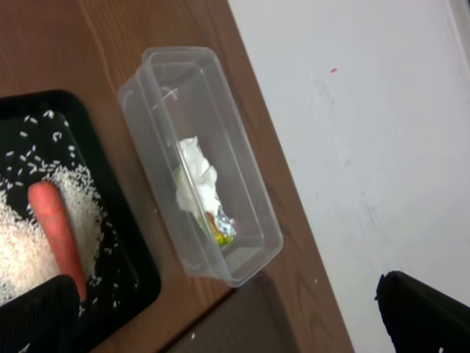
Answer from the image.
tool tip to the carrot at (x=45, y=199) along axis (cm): 21.9
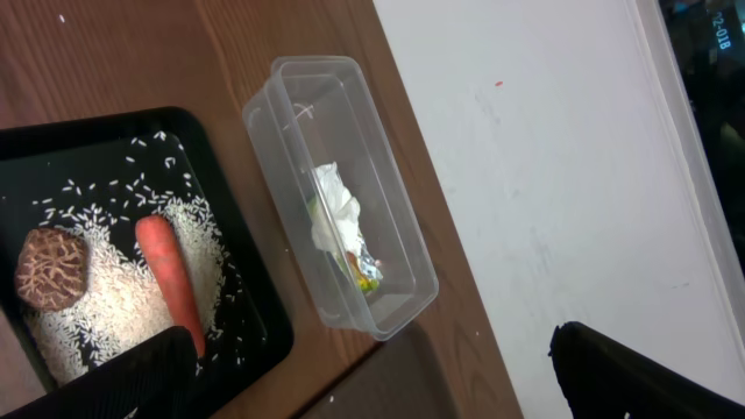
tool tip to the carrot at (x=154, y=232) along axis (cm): 22.1
